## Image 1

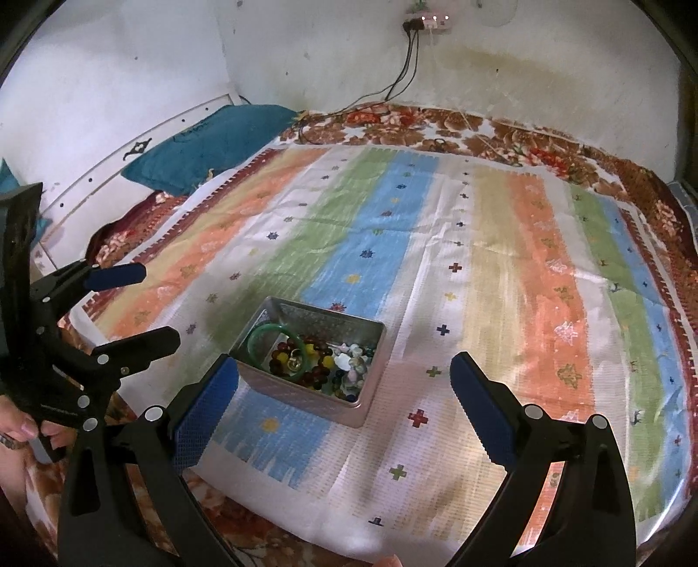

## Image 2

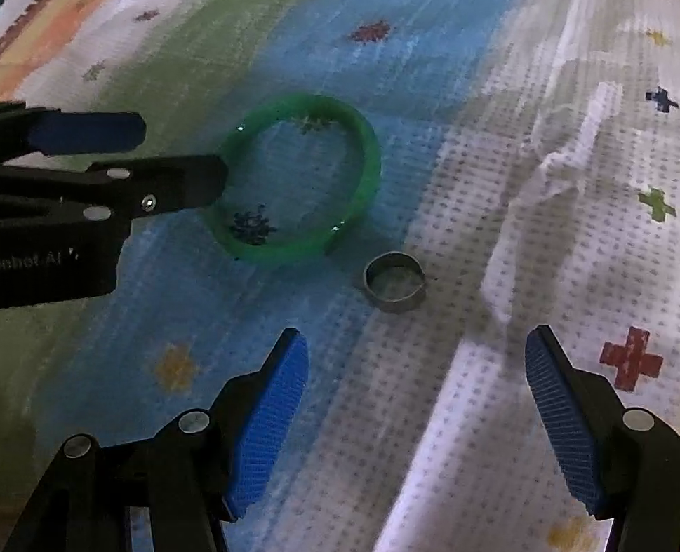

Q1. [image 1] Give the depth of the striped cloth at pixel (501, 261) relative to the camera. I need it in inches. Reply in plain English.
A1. The camera sees the striped cloth at pixel (501, 261) at a depth of 14.8 inches.

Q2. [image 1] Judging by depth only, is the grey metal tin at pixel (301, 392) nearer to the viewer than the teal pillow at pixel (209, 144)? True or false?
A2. true

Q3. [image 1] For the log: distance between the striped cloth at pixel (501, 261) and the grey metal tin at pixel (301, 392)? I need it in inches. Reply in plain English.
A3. The 3D distance between the striped cloth at pixel (501, 261) and the grey metal tin at pixel (301, 392) comes to 13.7 inches.

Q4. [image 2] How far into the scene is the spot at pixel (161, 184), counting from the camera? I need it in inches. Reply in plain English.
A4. The spot at pixel (161, 184) has a depth from the camera of 4.7 inches.

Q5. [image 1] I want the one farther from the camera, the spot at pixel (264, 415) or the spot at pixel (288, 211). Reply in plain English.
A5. Of the spot at pixel (264, 415) and the spot at pixel (288, 211), the one with the larger depth is the spot at pixel (288, 211).

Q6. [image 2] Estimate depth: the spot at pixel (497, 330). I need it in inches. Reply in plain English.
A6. The spot at pixel (497, 330) lies at roughly 4.9 inches from the camera.

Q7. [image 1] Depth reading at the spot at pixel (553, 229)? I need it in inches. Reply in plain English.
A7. Looking through the camera, the spot at pixel (553, 229) is about 16.9 inches away.

